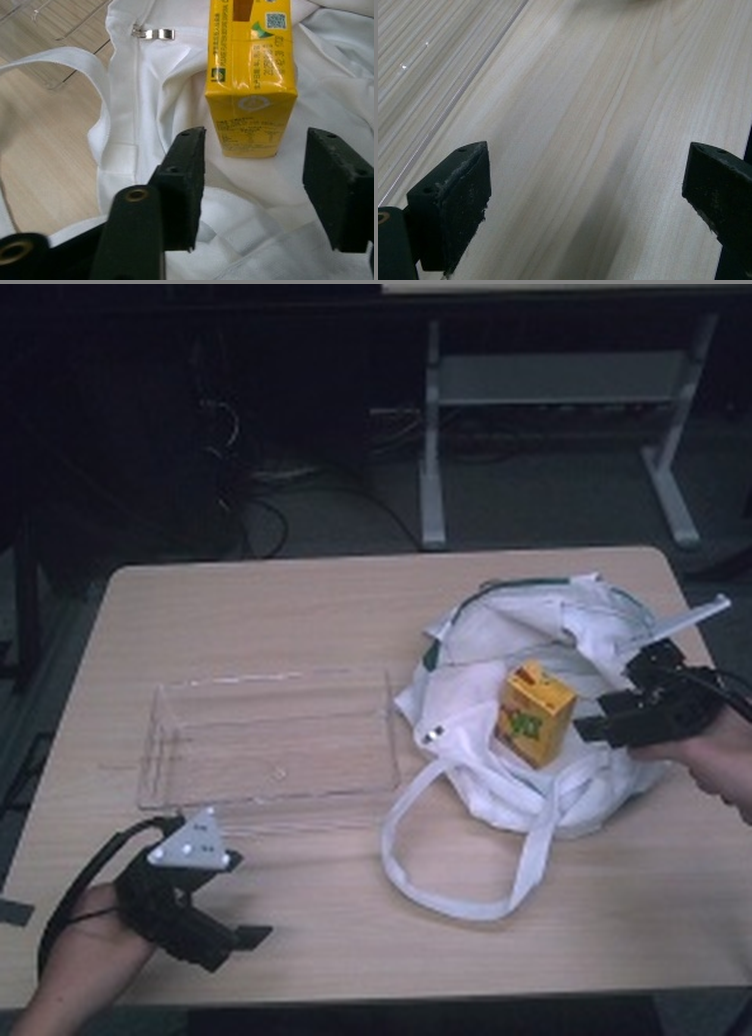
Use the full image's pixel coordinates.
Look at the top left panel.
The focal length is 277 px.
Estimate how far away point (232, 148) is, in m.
0.185
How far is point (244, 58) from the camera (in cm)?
12.2
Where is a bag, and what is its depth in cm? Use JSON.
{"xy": [366, 71], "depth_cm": 22.8}
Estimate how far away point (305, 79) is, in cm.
22.8
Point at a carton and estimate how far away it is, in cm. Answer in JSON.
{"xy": [251, 58], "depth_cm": 12.2}
